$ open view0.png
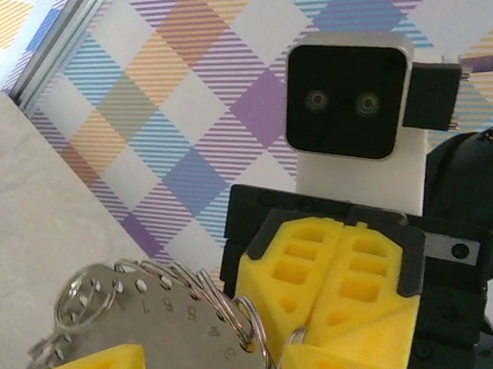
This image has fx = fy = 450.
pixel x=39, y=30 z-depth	708 mm
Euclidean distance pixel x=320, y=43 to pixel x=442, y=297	103 mm
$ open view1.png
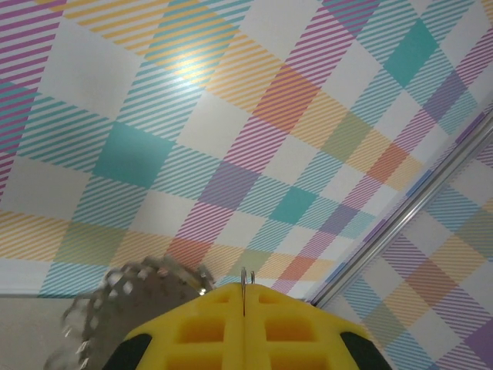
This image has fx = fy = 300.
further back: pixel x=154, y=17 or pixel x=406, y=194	Pixel x=406, y=194
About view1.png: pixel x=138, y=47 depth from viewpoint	351 mm
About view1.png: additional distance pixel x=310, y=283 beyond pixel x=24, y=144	541 mm
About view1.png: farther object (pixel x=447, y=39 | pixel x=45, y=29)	Pixel x=447, y=39
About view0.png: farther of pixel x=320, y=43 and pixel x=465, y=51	Pixel x=465, y=51
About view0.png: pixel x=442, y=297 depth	168 mm
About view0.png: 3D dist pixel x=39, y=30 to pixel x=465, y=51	637 mm
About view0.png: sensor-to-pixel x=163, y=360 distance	117 mm
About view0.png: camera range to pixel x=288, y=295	117 mm
